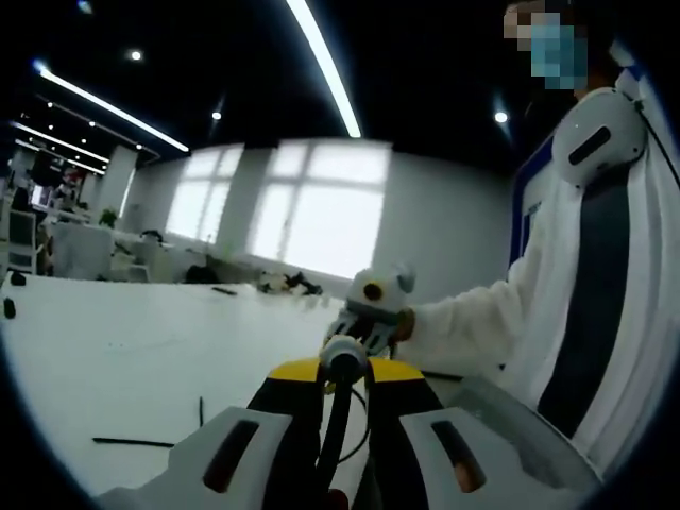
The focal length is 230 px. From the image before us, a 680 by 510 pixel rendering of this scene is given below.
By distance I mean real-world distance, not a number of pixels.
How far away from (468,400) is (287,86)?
2988mm

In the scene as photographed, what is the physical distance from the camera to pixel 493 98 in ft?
4.646

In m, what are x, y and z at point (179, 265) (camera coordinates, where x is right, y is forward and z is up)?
(-1.340, 1.482, -0.069)

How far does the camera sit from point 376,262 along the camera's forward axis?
2.428m

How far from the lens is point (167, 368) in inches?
13.81

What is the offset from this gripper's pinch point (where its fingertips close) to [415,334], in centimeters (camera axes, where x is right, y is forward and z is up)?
(11.9, 23.2, -7.1)

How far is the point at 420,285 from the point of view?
90.31 inches

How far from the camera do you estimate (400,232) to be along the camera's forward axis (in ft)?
7.840

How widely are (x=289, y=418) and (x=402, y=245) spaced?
241.2 centimetres

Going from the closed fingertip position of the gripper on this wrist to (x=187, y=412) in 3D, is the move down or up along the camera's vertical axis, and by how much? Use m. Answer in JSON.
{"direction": "down", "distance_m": 0.223}

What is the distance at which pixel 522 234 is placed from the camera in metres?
1.730

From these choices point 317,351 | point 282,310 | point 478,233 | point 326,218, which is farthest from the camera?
point 326,218

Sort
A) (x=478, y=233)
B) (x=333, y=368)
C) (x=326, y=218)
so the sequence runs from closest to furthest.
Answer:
(x=333, y=368) → (x=478, y=233) → (x=326, y=218)

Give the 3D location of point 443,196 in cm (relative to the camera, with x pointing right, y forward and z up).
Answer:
(113.4, 229.6, 68.4)

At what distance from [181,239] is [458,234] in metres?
4.122

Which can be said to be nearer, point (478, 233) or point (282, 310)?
point (282, 310)

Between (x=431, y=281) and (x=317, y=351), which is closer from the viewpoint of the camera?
(x=317, y=351)

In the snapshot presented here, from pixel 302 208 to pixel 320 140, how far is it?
980 mm

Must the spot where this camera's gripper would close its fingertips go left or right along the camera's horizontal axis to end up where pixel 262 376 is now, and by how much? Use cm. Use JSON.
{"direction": "left", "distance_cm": 20.9}

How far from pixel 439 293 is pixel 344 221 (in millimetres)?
1329

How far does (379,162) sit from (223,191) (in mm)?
2326

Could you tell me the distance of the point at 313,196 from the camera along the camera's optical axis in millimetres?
2666

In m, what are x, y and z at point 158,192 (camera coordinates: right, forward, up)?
(-3.904, 3.430, 1.352)

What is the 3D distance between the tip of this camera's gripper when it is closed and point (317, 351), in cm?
71.5

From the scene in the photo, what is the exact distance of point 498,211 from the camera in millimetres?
2111

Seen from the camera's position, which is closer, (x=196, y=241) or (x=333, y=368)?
(x=333, y=368)

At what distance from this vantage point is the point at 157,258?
6.971 feet
